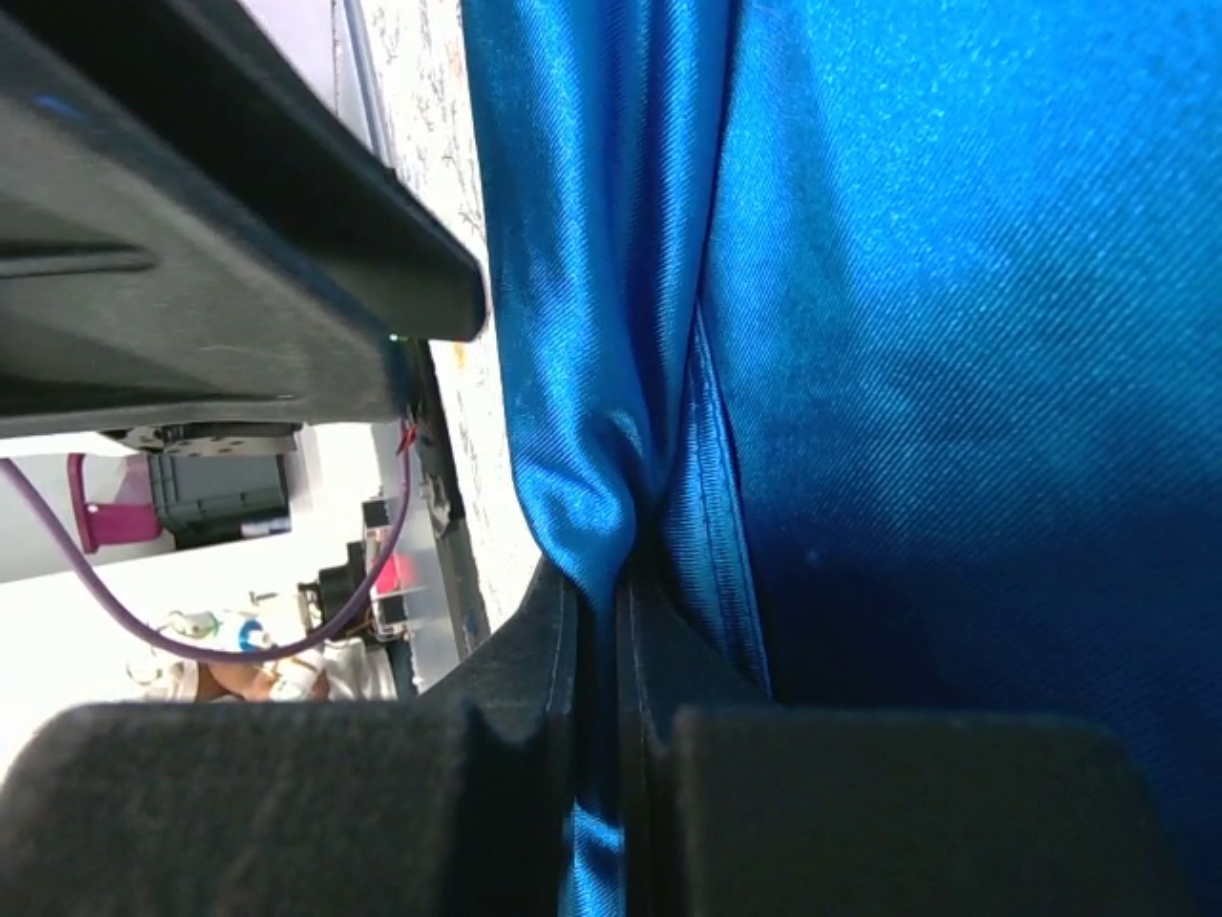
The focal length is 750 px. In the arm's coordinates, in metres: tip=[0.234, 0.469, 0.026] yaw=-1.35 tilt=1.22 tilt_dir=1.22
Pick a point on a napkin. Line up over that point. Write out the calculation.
Napkin: pixel (919, 287)
Spot straight below the gripper: (649, 554)
Error right in the picture ~ 0.064 m
Error up in the picture ~ 0.060 m
Picture right, in the arm's axes = (cos(yaw), sin(yaw)) = (cos(-1.35), sin(-1.35)) = (0.219, -0.976)
Picture up, in the arm's axes = (-sin(yaw), cos(yaw)) = (0.976, 0.219)
Move = error right * picture right + error up * picture up = 0.064 * (0.219, -0.976) + 0.060 * (0.976, 0.219) = (0.073, -0.049) m
Goal = tip + move = (0.234, 0.469) + (0.073, -0.049) = (0.307, 0.420) m
Length of the move = sqrt(0.073**2 + (-0.049)**2) = 0.088 m
Lined up before the move (within 0.02 m)? 0.088 >= 0.02, so no
